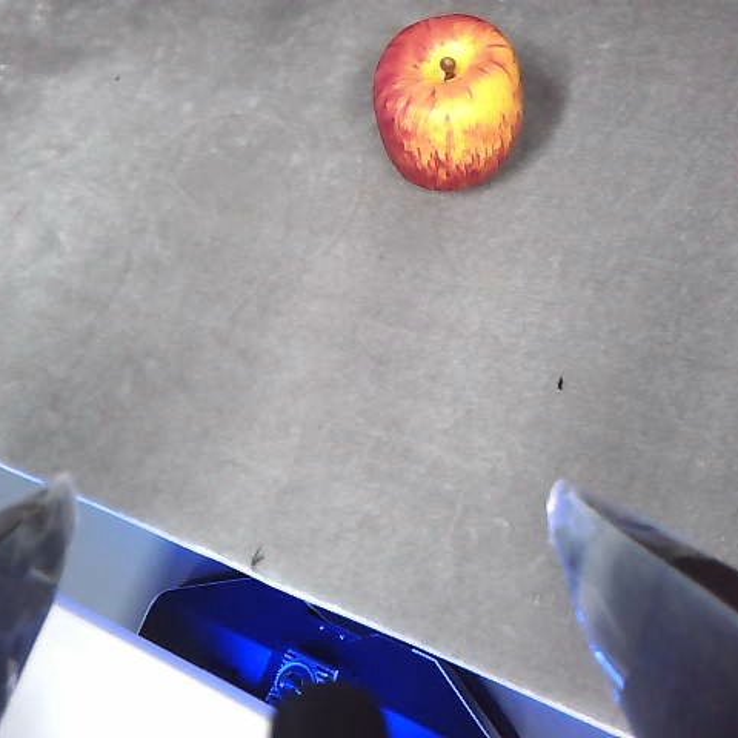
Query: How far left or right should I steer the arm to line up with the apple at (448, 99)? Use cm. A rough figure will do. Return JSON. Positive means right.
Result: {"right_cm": 6}
